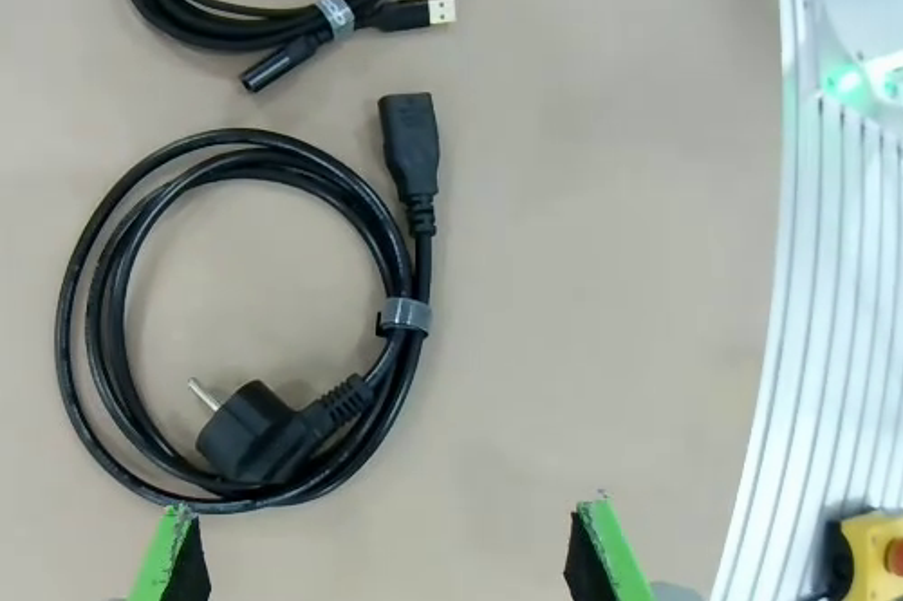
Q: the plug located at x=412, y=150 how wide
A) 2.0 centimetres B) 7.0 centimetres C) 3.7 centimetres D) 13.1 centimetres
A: A) 2.0 centimetres
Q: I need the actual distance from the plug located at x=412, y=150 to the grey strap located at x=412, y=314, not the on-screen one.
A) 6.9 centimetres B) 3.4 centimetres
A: A) 6.9 centimetres
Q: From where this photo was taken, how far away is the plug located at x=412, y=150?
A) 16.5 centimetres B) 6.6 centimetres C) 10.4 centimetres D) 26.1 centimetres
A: D) 26.1 centimetres
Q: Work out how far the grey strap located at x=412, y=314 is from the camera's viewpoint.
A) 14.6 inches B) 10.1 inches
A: B) 10.1 inches
